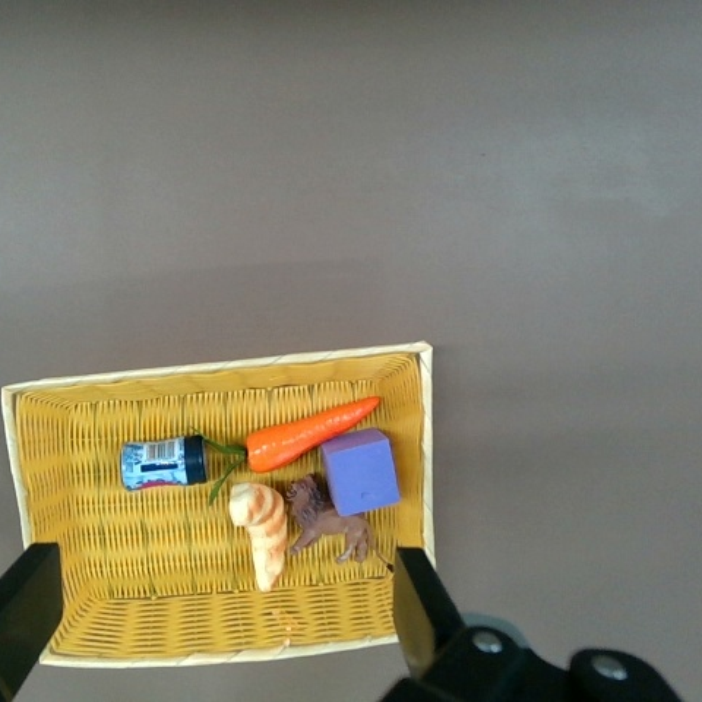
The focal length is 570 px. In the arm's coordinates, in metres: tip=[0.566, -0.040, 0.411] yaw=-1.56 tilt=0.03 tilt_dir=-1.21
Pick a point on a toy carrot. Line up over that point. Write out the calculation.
Toy carrot: at (272, 446)
Spot straight below the gripper: (245, 376)
Gap right in the image ≈ 0.025 m
Gap up in the image ≈ -0.071 m
Image right, in the arm's axes = (cos(yaw), sin(yaw)) = (cos(-1.56), sin(-1.56)) = (0.011, -1.000)
Image up, in the arm's axes = (-sin(yaw), cos(yaw)) = (1.000, 0.011)
Move = gap right * image right + gap up * image up = 0.025 * (0.011, -1.000) + (-0.071) * (1.000, 0.011) = (-0.071, -0.026) m
Target = tip + move = (0.566, -0.040) + (-0.071, -0.026) = (0.495, -0.066) m
Distance to move = sqrt((-0.071)^2 + (-0.026)^2) = 0.076 m
Lined up already (within 0.02 m)? 0.076 >= 0.02, so no
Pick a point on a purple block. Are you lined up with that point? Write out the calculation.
Purple block: at (357, 457)
Spot straight below the gripper: (245, 376)
Gap right in the image ≈ 0.102 m
Gap up in the image ≈ -0.074 m
Image right, in the arm's axes = (cos(yaw), sin(yaw)) = (cos(-1.56), sin(-1.56)) = (0.011, -1.000)
Image up, in the arm's axes = (-sin(yaw), cos(yaw)) = (1.000, 0.011)
Move = gap right * image right + gap up * image up = 0.102 * (0.011, -1.000) + (-0.074) * (1.000, 0.011) = (-0.073, -0.103) m
Target = tip + move = (0.566, -0.040) + (-0.073, -0.103) = (0.493, -0.143) m
Distance to move = sqrt((-0.073)^2 + (-0.103)^2) = 0.126 m
Lined up (within 0.02 m)? 0.126 >= 0.02, so no
